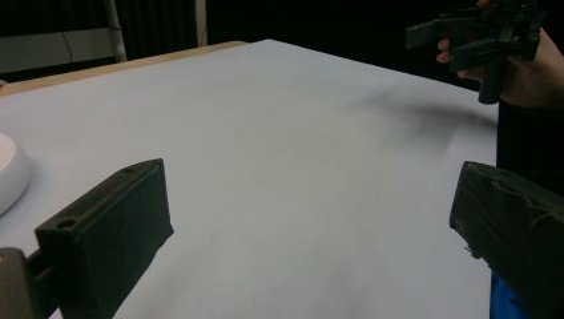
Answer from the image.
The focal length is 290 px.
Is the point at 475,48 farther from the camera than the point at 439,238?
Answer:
Yes.
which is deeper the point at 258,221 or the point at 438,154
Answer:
The point at 438,154.
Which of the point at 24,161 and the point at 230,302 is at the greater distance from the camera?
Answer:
The point at 24,161.
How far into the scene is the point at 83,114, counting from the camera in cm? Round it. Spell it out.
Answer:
Thirty-two centimetres.
